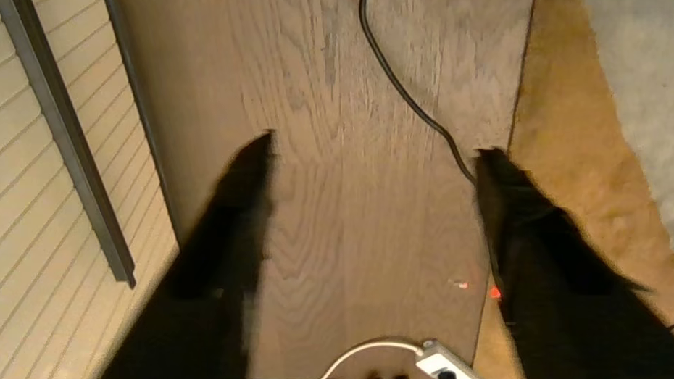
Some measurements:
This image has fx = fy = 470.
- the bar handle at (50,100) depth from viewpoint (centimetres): 31.3
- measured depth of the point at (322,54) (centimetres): 57.3
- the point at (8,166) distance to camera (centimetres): 28.7
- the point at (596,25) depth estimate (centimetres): 55.4
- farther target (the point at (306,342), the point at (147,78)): point at (306,342)
